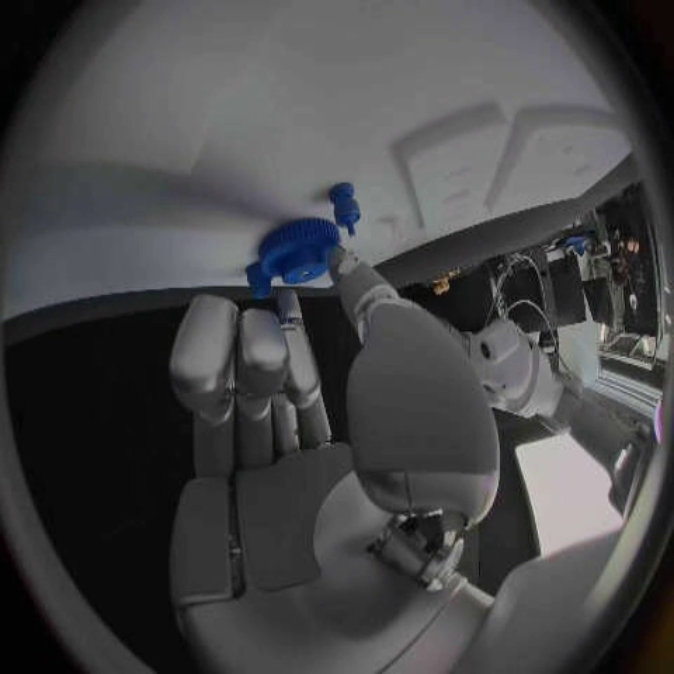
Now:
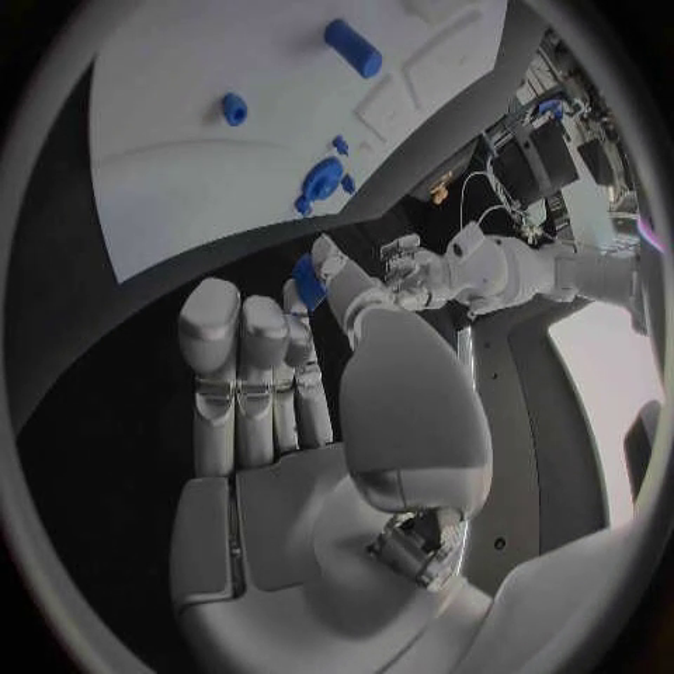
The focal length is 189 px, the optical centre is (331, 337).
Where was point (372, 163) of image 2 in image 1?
[391, 248]
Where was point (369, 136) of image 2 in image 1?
[403, 209]
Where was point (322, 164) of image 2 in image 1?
[300, 228]
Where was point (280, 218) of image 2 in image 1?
[225, 281]
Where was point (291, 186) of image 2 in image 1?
[238, 244]
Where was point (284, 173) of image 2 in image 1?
[215, 221]
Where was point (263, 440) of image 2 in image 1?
moved
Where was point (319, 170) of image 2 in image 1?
[292, 237]
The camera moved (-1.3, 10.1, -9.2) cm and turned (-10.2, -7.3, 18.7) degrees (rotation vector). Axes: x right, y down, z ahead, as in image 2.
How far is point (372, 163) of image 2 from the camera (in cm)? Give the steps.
In image 1: (391, 248)
Lens distortion: too large to triangulate
Estimated depth ≈ 26.6 cm
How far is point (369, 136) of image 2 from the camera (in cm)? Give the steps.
In image 1: (403, 209)
Lens distortion: too large to triangulate
Estimated depth ≈ 19.4 cm
